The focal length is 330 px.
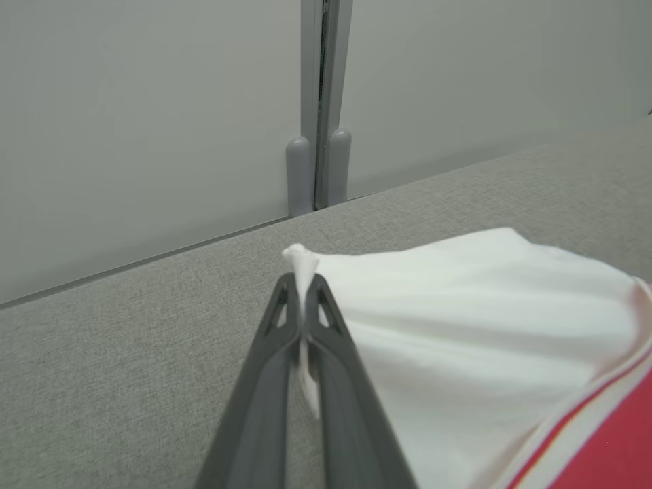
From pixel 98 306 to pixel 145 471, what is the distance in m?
0.10

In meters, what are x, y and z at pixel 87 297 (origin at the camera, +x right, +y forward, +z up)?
(-0.148, 0.197, -0.033)

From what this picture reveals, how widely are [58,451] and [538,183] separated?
0.37 meters

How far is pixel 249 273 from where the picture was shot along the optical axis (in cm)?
21.2

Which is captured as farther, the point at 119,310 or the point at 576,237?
the point at 576,237

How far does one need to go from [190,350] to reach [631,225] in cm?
32.3

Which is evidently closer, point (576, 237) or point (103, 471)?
point (103, 471)

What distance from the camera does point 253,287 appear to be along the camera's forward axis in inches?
8.01

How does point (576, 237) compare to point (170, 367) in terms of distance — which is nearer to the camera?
point (170, 367)

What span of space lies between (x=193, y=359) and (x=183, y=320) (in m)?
0.03

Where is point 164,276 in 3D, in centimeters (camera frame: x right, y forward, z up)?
(-10.4, 21.0, -2.1)

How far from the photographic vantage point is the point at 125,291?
200mm

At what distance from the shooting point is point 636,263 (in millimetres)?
226

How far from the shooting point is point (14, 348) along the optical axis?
168 millimetres

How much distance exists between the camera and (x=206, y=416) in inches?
5.80

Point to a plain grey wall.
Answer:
[78, 102]

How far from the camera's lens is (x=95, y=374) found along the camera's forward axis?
0.524ft

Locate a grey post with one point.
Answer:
(319,102)

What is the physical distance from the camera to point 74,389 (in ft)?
0.50
